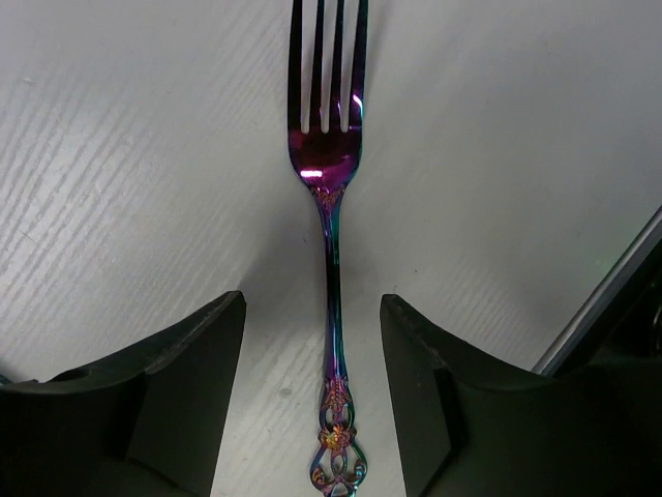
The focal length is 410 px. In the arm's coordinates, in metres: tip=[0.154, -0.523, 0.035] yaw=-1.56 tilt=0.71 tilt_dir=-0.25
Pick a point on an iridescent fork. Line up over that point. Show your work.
Iridescent fork: at (325, 157)
Where the gripper would land: (308, 294)
Error right in the picture: about 0.006 m
Error up in the picture: about 0.052 m
Picture right, in the arm's axes = (cos(yaw), sin(yaw)) = (cos(-1.56), sin(-1.56)) = (0.011, -1.000)
Picture up, in the arm's axes = (-sin(yaw), cos(yaw)) = (1.000, 0.011)
Move = error right * picture right + error up * picture up = 0.006 * (0.011, -1.000) + 0.052 * (1.000, 0.011) = (0.052, -0.005) m
New position = tip + move = (0.154, -0.523) + (0.052, -0.005) = (0.206, -0.528) m
Distance to move = sqrt(0.052^2 + (-0.005)^2) = 0.052 m
Lined up already (within 0.02 m)? 0.052 >= 0.02, so no
